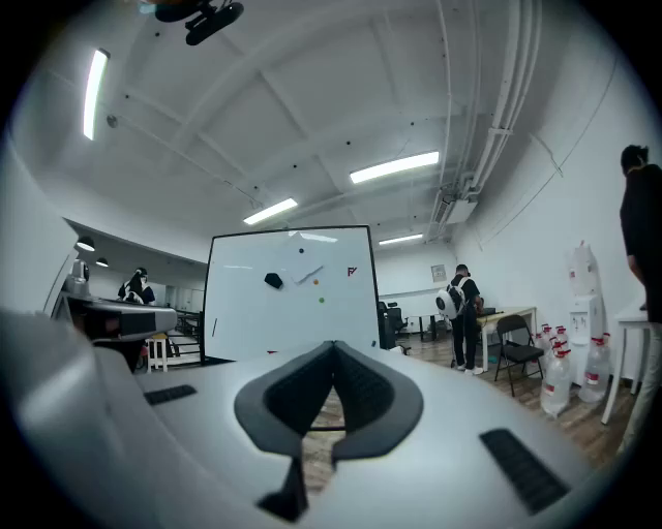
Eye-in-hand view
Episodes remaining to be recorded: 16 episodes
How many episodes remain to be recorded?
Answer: There are 16 episodes remaining to be recorded.
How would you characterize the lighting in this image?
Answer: Bright, cool-toned overhead lighting.
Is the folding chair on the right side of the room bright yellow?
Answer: No, it is black.
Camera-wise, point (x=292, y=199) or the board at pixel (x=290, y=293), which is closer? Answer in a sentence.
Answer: Measured from the camera, the closer of point (x=292, y=199) and the board at pixel (x=290, y=293) is the board at pixel (x=290, y=293).
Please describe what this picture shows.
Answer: The picture shows a fisheye view past a dark gripper into a white-walled room with a whiteboard, several people, tables, a folding chair, and large clear bottles beside a water dispenser.
